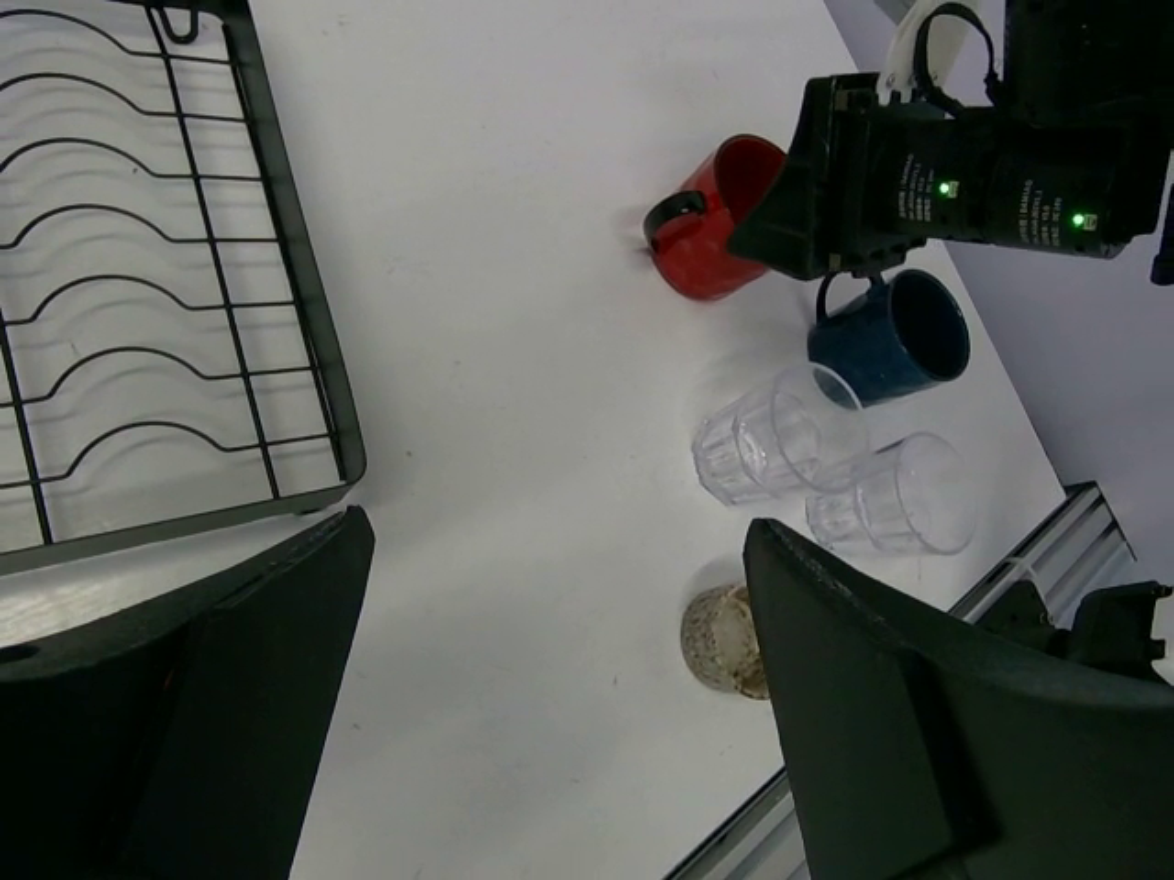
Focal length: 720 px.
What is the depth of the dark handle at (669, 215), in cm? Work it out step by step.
Actual span ≈ 4.3 cm
Endpoints: (644, 231), (702, 195)
Span in pixels = √((702 − 644)² + (231 − 195)²) = 68 px
Distance from the camera = focal length × actual span ÷ span in pixels = 720 × 4.3 ÷ 68 = 45.5 cm
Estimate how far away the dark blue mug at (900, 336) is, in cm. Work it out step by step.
Actual span ≈ 11.8 cm
Endpoints: (807, 343), (968, 331)
Span in pixels = √((968 − 807)² + (343 − 331)²) = 161 px
Distance from the camera = focal length × actual span ÷ span in pixels = 720 × 11.8 ÷ 161 = 52.8 cm
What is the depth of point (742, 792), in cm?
44.8
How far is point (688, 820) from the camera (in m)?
0.426
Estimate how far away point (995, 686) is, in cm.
6.6
